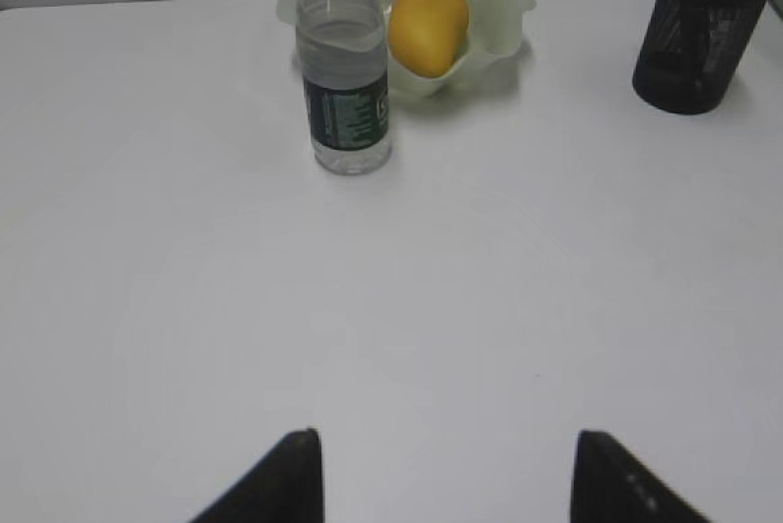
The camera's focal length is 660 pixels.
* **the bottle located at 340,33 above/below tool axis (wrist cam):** Up: 7.9 cm
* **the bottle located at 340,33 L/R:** Left
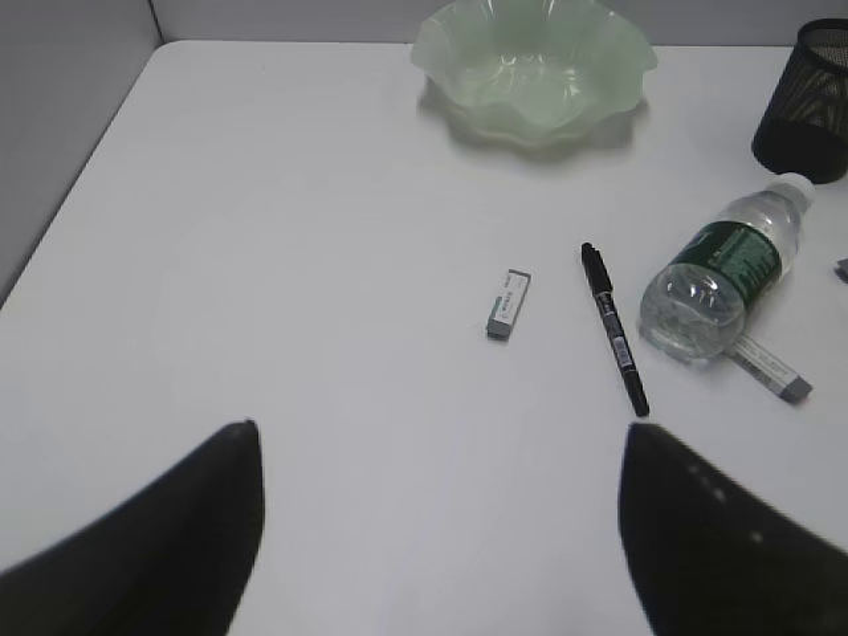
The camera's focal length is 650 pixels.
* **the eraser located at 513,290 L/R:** Right
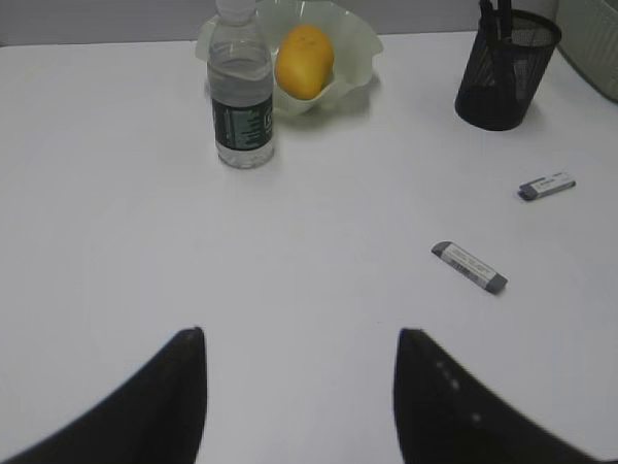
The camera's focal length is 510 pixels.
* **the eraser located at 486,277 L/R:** Right
